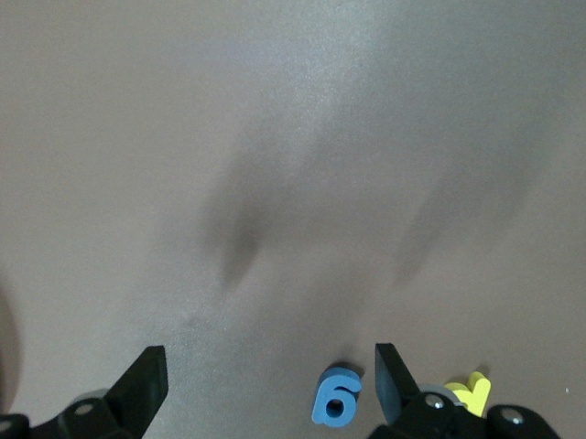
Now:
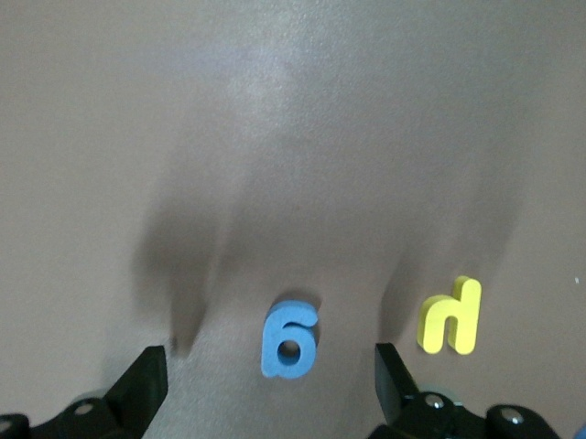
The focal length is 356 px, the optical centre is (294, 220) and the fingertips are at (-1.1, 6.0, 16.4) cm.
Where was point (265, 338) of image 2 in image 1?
[318, 395]
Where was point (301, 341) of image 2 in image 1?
[346, 401]
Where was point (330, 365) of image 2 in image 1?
[363, 420]
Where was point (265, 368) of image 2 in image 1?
[314, 416]
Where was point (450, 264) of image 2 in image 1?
[467, 358]
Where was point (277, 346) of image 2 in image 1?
[327, 402]
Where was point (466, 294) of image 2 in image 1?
[478, 389]
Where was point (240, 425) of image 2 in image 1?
out of view
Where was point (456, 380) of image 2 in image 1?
out of view
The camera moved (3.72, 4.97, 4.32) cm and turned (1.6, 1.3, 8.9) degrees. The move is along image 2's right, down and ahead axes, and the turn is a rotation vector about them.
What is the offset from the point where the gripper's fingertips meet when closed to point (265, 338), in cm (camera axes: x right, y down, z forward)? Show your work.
In image 1: (318, 395)
Lens distortion: small
With the camera's turn undone = (318, 395) rotated by (-1.6, -1.3, -8.9) degrees = (338, 402)
Disparity in x = 338 − 265 = 73 px
Pixels from centre = 338 − 294 = 44 px
Depth = (focal length × move right − pixels from centre × move ahead) ÷ disparity = (356 × 3.72 − 44 × 4.32) ÷ 73 = (1324.32 − 190.08) ÷ 73 = 1134.24 ÷ 73 = 15.5 cm
Right of the camera = (x − centre x) × depth ÷ focal length = (265 − 294) × 15.5 ÷ 356 = -1.3 cm
Down from the camera = (y − centre y) × depth ÷ focal length = (338 − 220) × 15.5 ÷ 356 = 5.1 cm
From the fingertips = (right, down, depth) − fingertips = (-1.3, 5.1, 15.5) − (-1.1, 6.0, 16.4) = (-0.2, -0.9, -0.9) cm
Between the fingers? yes
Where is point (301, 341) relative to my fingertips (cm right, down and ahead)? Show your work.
In image 1: (346, 401)
Lens distortion: small
With the camera's turn undone = (346, 401) rotated by (-1.6, -1.3, -8.9) degrees = (367, 403)
Disparity in x = 367 − 301 = 66 px
Pixels from centre = 367 − 294 = 73 px
Depth = (focal length × move right − pixels from centre × move ahead) ÷ disparity = (356 × 3.72 − 73 × 4.32) ÷ 66 = (1324.32 − 315.36) ÷ 66 = 1008.96 ÷ 66 = 15.3 cm
Right of the camera = (x − centre x) × depth ÷ focal length = (301 − 294) × 15.3 ÷ 356 = 0.3 cm
Down from the camera = (y − centre y) × depth ÷ focal length = (341 − 220) × 15.3 ÷ 356 = 5.2 cm
From the fingertips = (right, down, depth) − fingertips = (0.3, 5.2, 15.3) − (-1.1, 6.0, 16.4) = (1.4, -0.8, -1.1) cm
Between the fingers? yes
